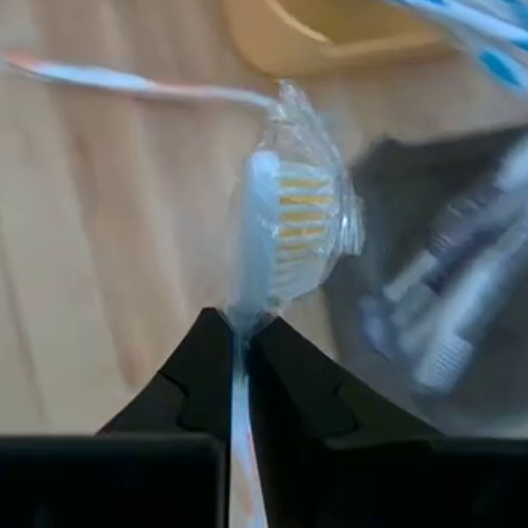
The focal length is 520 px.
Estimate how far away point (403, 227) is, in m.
0.307
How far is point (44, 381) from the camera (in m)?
0.272
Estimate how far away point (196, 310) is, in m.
0.291
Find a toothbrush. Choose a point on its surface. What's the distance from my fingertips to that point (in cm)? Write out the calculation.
Where the fingertips would meet: pixel (240, 329), depth ≈ 10.9 cm
Toothbrush: pixel (95, 77), depth ≈ 28.9 cm
Ahead = object depth - fingertip depth = 28.9 - 10.9 = 18.0 cm
Right of the fingertips ≈ -6.3 cm
Down from the fingertips ≈ -10.9 cm
Straight-line distance = √(ahead² + right² + down²) = √(18.0² + (-6.3)² + (-10.9)²) = 22.0 cm
